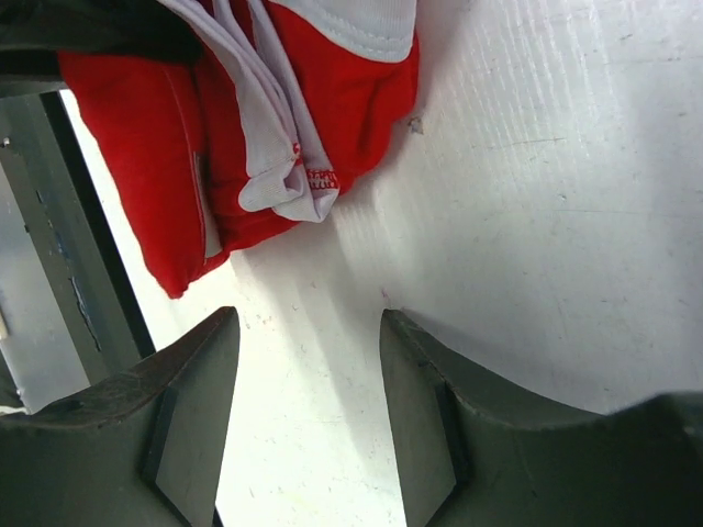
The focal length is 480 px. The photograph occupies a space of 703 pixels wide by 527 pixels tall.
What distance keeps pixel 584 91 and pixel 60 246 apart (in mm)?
360

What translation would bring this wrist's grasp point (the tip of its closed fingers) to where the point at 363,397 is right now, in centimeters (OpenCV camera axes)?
(1.8, 3.1, 2.5)

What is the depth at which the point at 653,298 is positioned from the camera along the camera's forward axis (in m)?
0.103

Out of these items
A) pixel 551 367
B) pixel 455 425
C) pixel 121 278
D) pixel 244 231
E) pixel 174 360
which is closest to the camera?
pixel 455 425

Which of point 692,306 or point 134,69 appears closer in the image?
point 692,306

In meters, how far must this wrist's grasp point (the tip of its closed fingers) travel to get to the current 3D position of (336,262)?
0.024

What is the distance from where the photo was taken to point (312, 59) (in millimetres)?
118

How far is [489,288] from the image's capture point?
0.127 m

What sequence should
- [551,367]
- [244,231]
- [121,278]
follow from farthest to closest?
1. [121,278]
2. [244,231]
3. [551,367]

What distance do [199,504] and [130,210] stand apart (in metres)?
0.086

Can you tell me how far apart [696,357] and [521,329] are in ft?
0.118

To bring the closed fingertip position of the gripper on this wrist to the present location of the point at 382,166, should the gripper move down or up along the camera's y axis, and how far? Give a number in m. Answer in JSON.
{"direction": "up", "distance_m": 0.046}

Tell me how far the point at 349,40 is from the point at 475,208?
5.0 centimetres

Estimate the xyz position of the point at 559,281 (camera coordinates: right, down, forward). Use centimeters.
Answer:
(4.8, 0.4, 11.5)

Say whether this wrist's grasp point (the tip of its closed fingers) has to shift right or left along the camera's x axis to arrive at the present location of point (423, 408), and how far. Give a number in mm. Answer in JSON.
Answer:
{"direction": "right", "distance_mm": 28}

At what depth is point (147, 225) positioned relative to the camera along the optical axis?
0.136 m

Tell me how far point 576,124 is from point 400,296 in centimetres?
6.8

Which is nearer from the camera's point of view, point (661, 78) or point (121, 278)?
point (661, 78)

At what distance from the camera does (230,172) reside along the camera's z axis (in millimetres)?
143

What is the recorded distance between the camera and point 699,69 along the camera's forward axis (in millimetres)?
87

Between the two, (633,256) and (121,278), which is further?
(121,278)

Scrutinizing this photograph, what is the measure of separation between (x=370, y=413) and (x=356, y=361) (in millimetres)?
21

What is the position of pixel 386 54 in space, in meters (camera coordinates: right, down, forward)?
(0.007, -0.046, 0.104)

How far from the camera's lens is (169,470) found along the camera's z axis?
76 mm

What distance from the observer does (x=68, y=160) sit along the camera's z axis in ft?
0.973

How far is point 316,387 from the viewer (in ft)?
0.625

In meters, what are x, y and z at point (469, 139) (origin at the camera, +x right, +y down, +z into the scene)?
(0.028, -0.030, 0.118)
